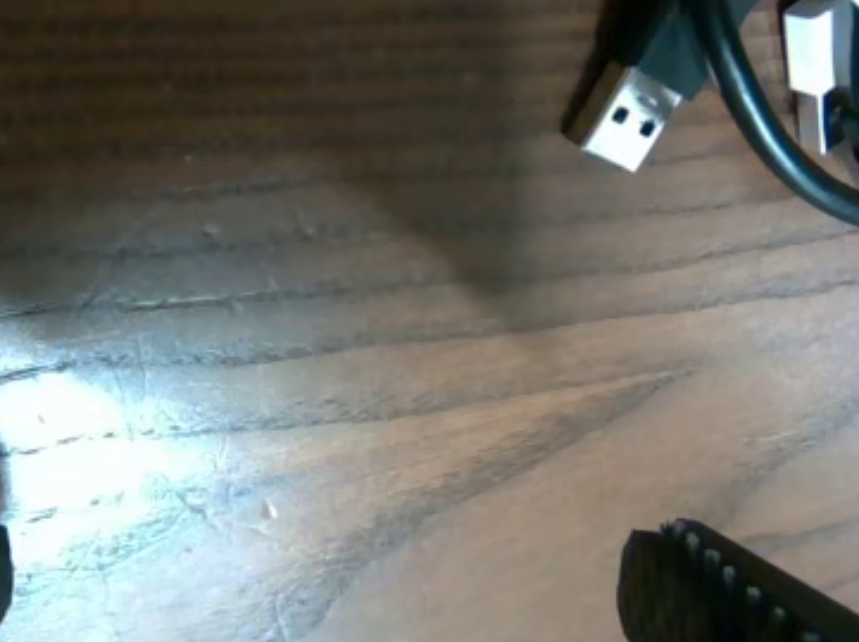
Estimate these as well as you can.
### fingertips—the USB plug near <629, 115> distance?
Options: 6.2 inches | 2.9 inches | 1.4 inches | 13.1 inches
2.9 inches

